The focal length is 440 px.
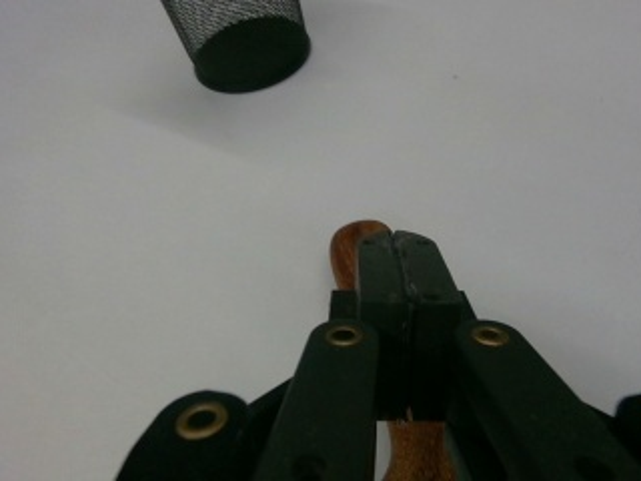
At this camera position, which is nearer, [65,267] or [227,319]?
[227,319]

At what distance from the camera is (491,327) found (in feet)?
0.239

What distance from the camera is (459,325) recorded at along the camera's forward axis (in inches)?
2.94

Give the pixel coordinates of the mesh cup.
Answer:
[237,33]

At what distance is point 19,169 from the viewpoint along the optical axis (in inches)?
11.13

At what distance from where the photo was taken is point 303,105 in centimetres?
27.1

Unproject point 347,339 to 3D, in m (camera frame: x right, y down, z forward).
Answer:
(0.005, 0.017, 0.073)

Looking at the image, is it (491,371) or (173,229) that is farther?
(173,229)

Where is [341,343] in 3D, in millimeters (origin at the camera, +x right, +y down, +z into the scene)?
(4, 17, 70)

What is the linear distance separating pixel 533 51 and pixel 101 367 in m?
0.294

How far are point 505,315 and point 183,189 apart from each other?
0.585 feet

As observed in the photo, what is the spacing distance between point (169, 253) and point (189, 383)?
0.228ft

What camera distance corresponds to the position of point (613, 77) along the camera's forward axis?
9.31 inches

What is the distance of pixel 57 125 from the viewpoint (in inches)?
11.93

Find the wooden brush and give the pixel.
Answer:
(347, 249)

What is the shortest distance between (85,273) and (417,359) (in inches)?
7.84

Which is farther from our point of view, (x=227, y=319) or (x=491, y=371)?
(x=227, y=319)

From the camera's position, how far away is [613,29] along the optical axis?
26.0cm

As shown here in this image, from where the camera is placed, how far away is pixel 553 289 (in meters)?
0.174
